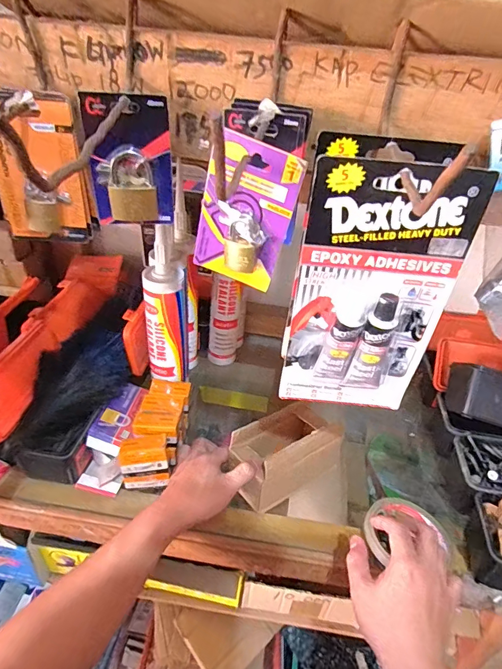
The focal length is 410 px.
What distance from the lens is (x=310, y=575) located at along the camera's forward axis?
451 mm

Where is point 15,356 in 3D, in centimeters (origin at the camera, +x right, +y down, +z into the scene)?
(-27.1, 2.5, 47.0)

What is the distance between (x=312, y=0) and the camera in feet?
0.790

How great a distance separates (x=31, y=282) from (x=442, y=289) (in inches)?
23.23

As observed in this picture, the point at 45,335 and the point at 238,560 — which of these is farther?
the point at 45,335

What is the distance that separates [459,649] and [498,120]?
0.714m

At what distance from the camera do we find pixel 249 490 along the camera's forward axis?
46.6 cm

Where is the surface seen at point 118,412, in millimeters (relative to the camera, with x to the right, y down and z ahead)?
(-165, 98, 511)

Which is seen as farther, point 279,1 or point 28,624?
point 28,624

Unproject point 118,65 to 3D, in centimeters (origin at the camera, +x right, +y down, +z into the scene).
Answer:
(-9.4, -19.0, 28.9)

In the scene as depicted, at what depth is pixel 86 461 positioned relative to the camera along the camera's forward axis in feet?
1.624

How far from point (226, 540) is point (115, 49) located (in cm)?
46.3

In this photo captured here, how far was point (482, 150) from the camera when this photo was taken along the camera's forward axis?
0.284m

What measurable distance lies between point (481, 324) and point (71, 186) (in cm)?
54.6

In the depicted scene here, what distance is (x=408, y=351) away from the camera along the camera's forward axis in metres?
0.289

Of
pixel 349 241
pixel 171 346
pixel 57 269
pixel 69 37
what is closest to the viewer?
pixel 349 241

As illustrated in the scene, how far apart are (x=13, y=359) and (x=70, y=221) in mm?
223

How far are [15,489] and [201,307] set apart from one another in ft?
1.170

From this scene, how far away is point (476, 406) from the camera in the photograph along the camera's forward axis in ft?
1.640

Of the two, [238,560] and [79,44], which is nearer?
[79,44]

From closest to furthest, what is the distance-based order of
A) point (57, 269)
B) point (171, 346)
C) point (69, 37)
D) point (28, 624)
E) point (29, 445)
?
1. point (69, 37)
2. point (28, 624)
3. point (29, 445)
4. point (171, 346)
5. point (57, 269)

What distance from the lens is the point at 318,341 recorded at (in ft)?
0.952

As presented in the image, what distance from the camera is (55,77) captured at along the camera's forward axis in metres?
0.302
